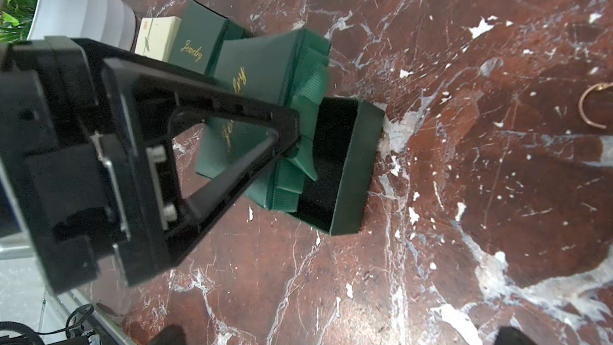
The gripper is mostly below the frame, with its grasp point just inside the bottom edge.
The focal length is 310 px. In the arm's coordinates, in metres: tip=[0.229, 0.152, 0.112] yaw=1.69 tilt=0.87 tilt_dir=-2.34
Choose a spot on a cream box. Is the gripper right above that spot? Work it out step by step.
Cream box: at (157, 33)
Where the gripper would land: (449, 283)
Gap right in the picture: about -0.305 m
Gap up in the picture: about 0.228 m
Picture right, in the arm's axes = (cos(yaw), sin(yaw)) = (cos(1.69), sin(1.69)) = (-0.119, 0.993)
Picture up, in the arm's axes = (-sin(yaw), cos(yaw)) = (-0.993, -0.119)
Move = gap right * picture right + gap up * picture up = -0.305 * (-0.119, 0.993) + 0.228 * (-0.993, -0.119) = (-0.190, -0.330) m
New position = tip + move = (0.229, 0.152) + (-0.190, -0.330) = (0.039, -0.178) m
Length of the move = sqrt((-0.190)^2 + (-0.330)^2) = 0.381 m
Lined up (within 0.02 m)? 0.381 >= 0.02, so no
